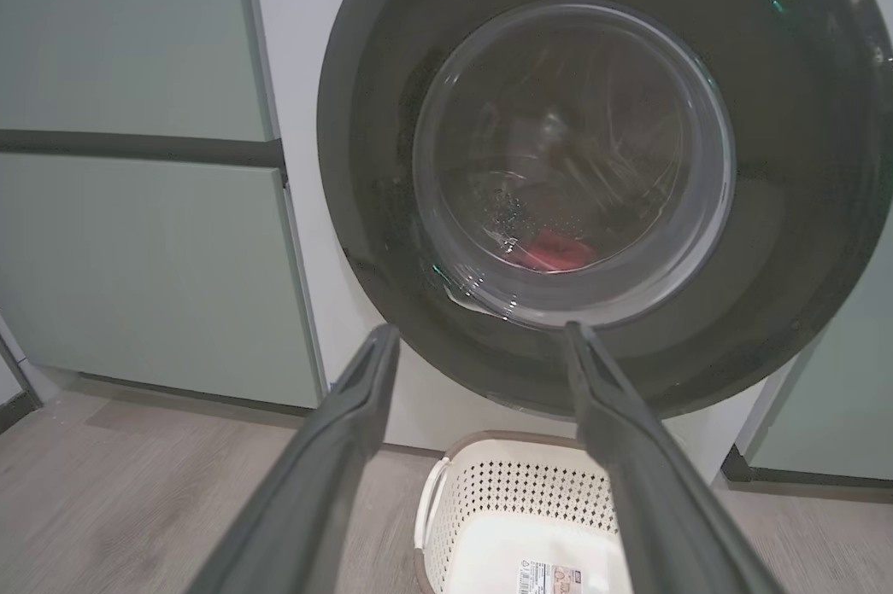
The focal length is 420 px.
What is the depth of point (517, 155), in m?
0.455
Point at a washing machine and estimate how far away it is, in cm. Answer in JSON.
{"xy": [595, 157], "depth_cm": 44.3}
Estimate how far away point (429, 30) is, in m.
0.366
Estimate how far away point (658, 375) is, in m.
0.419
